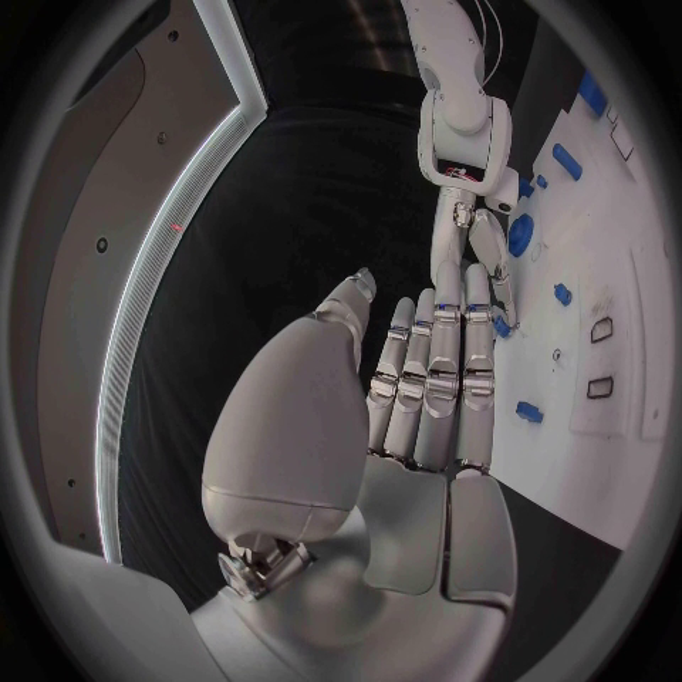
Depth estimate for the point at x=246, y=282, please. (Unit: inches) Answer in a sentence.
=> Seen from the camera, the point at x=246, y=282 lies at a depth of 27.2 inches.
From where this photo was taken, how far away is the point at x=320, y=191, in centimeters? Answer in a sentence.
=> The depth of the point at x=320, y=191 is 71.1 centimeters.
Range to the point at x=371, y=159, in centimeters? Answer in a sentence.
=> Relative to the camera, the point at x=371, y=159 sits at a depth of 69.9 centimeters.
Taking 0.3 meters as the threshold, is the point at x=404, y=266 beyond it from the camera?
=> Yes.
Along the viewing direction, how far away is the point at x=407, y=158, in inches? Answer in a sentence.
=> Looking through the camera, the point at x=407, y=158 is about 26.4 inches away.
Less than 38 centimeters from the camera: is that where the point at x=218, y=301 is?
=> No.
